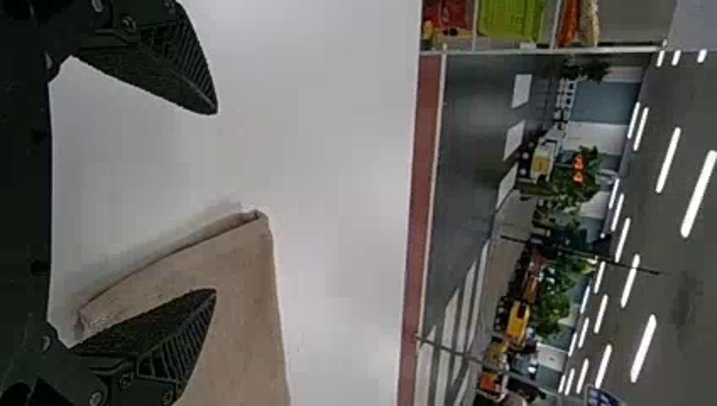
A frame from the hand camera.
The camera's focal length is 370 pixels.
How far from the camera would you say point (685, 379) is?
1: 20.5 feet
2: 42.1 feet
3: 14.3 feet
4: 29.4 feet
3

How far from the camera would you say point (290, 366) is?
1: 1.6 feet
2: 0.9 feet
1

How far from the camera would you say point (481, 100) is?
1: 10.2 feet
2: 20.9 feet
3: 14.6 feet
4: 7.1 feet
3

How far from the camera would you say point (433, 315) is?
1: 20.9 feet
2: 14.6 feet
2

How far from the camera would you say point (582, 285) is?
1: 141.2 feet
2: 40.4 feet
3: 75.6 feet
2

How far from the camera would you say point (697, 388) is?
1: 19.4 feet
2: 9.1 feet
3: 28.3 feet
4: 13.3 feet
4

